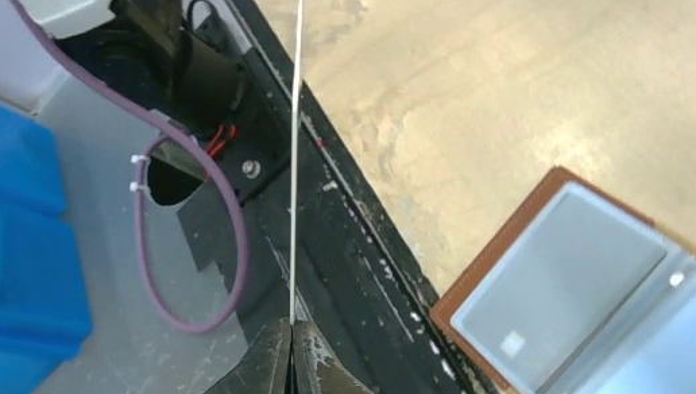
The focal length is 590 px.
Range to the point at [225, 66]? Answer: Approx. 44.7 cm.
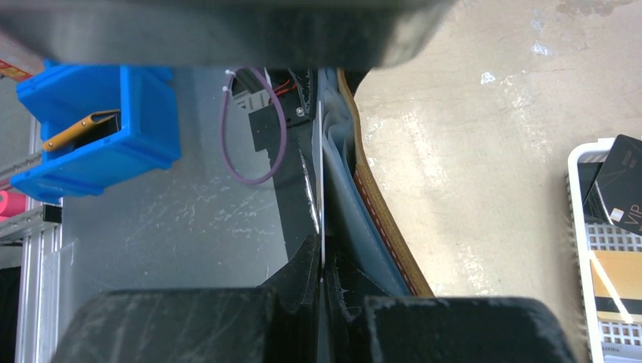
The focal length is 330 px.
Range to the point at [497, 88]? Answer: Approx. 40.5 cm.
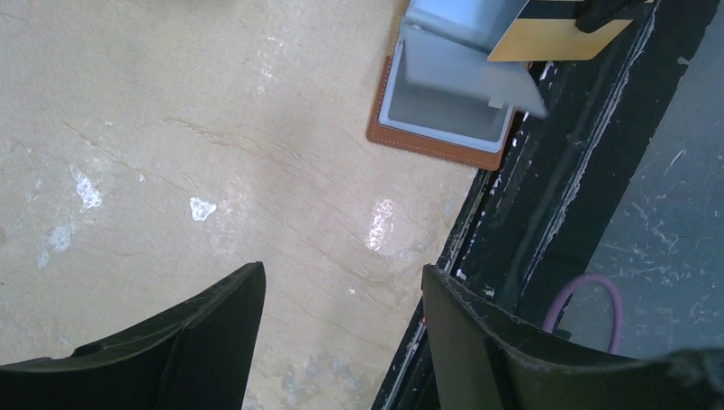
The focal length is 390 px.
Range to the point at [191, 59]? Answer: Approx. 24.2 cm.
